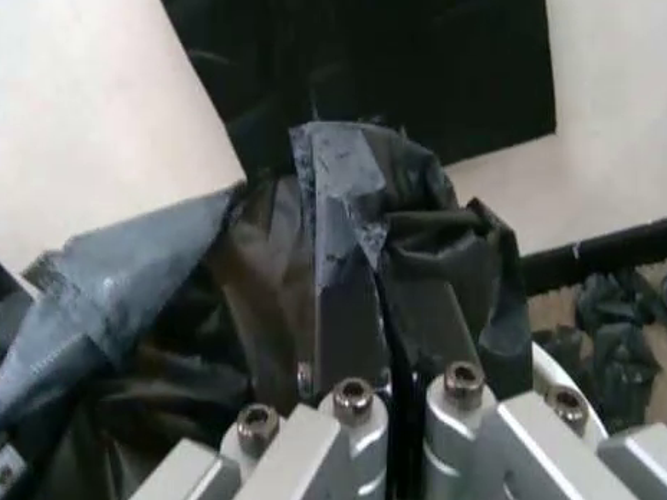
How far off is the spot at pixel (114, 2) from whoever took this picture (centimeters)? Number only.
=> 45.6
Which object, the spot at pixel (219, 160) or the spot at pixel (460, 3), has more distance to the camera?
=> spot at pixel (219, 160)
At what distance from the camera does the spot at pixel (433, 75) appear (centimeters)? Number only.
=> 43.1
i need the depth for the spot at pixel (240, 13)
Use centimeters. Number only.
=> 42.1
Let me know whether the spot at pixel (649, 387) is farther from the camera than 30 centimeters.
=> yes
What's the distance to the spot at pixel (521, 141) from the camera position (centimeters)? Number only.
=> 45.6
